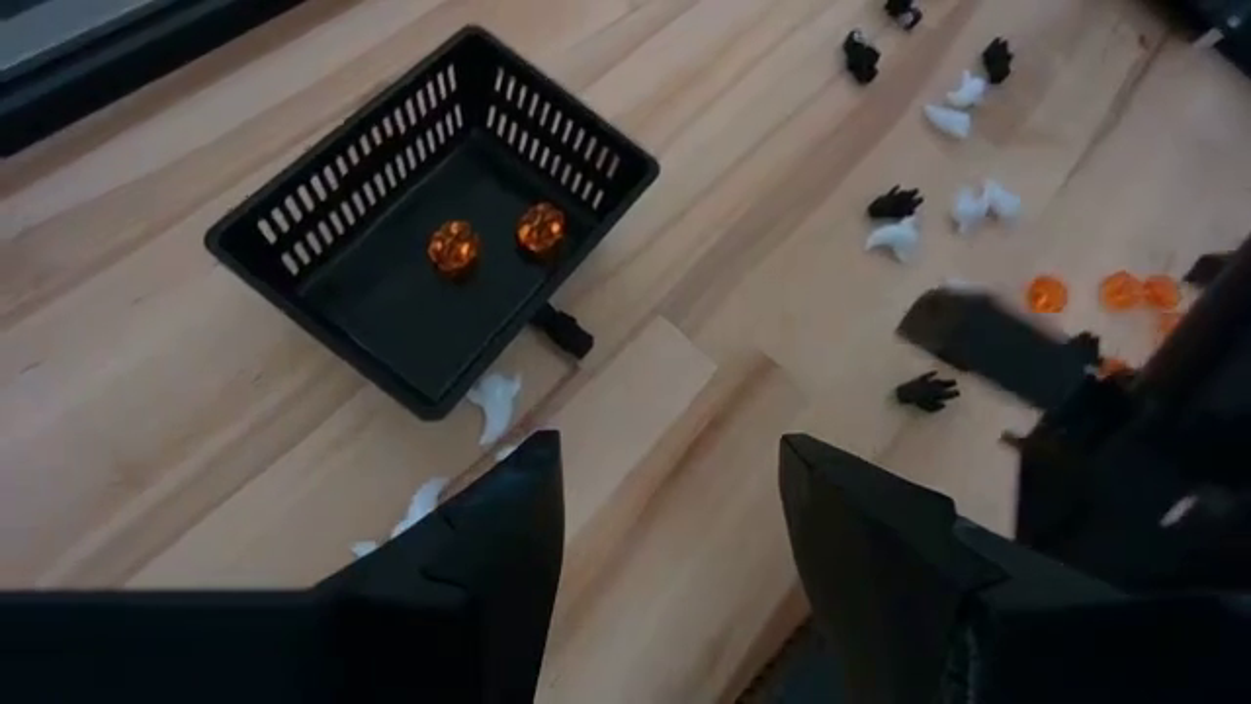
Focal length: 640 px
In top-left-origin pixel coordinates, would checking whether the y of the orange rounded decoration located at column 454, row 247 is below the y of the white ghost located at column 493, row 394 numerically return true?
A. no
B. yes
B
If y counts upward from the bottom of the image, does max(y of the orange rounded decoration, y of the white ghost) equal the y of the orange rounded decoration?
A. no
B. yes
B
